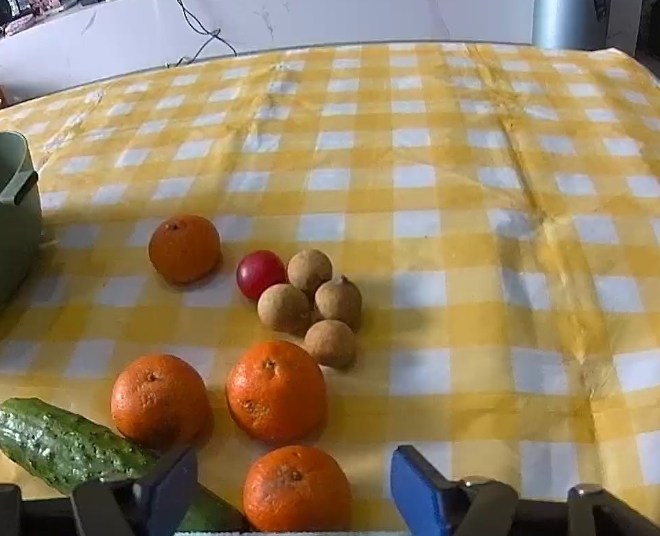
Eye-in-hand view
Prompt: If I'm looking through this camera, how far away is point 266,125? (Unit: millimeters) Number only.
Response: 456

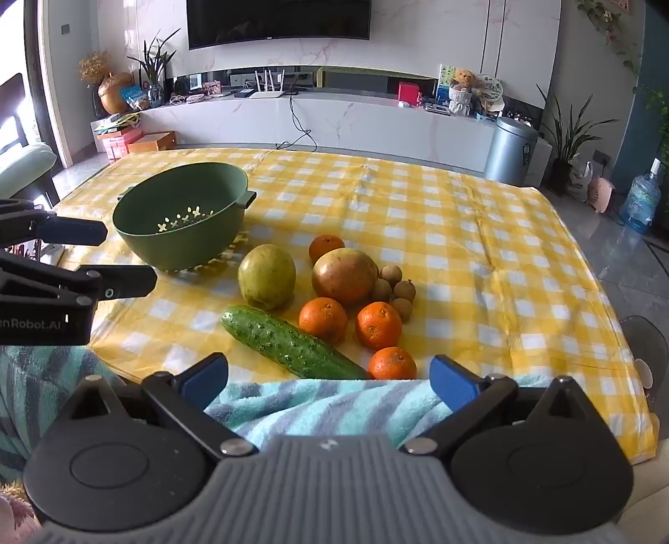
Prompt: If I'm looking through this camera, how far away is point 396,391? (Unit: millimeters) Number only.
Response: 186

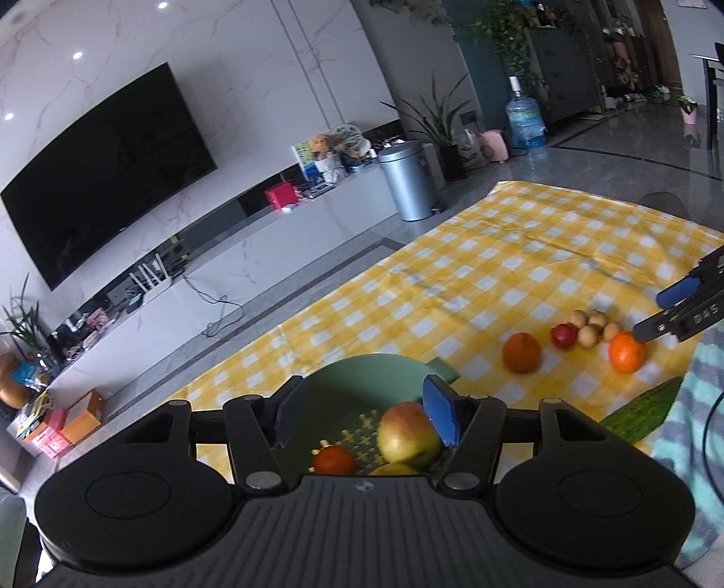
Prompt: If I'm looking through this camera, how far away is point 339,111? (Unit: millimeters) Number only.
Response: 1837

